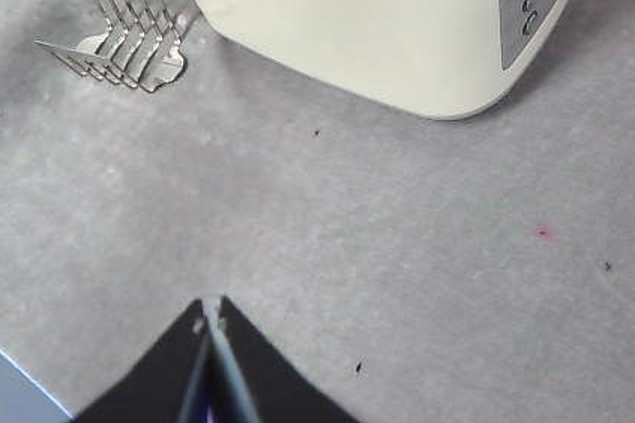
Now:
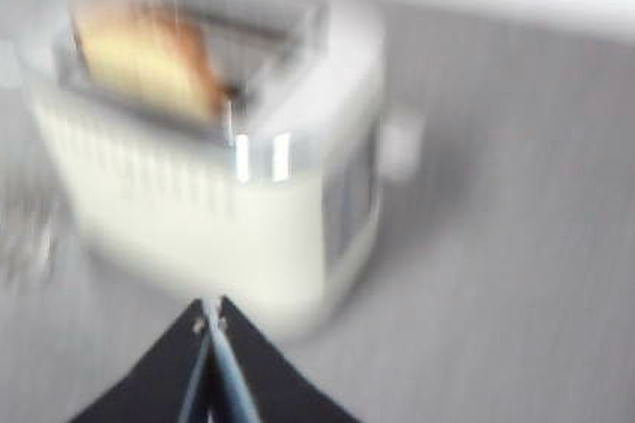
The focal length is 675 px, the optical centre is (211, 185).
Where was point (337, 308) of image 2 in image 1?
[514, 98]
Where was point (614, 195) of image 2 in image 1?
out of view
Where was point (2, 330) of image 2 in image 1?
[141, 143]
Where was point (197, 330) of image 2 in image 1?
on the gripper
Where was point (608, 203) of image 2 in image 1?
out of view
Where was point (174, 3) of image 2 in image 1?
out of view
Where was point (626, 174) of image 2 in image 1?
out of view
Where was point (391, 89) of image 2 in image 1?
out of view
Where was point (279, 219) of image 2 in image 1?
[441, 5]
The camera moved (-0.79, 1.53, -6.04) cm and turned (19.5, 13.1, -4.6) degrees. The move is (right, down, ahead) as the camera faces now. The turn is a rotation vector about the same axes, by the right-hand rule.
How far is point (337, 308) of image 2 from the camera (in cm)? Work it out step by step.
In image 1: (514, 98)
Lens distortion: small
Without the rotation = (514, 98) rotated by (-19.5, -13.1, 4.6) degrees = (343, 347)
Disparity in y = 347 − 308 = 39 px
Pixels from centre = 347 − 185 = 162 px
Depth = (focal length × move down − pixels from centre × move ahead) ÷ disparity = (675 × 1.53 − 162 × (-6.04)) ÷ 39 = (1032.75 − (-978.48)) ÷ 39 = 2011.23 ÷ 39 = 51.6 cm
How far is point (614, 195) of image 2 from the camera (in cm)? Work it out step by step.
In image 1: out of view, so can't triangulate
Depth ≈ 54.9 cm
